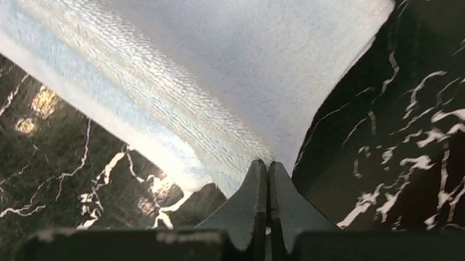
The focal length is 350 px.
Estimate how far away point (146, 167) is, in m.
0.238
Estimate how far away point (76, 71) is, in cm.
20.5
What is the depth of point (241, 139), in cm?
15.4
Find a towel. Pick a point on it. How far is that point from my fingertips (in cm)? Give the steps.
Where the fingertips would meet: pixel (268, 169), depth ≈ 14.9 cm
Towel: pixel (199, 29), depth ≈ 21.3 cm
Forward = object depth - fingertip depth = 21.3 - 14.9 = 6.4 cm
Right of the fingertips ≈ -4.3 cm
Down from the fingertips ≈ -7.8 cm
Straight-line distance = sqrt(forward^2 + right^2 + down^2) = sqrt(6.4^2 + (-4.3)^2 + (-7.8)^2) = 11.0 cm
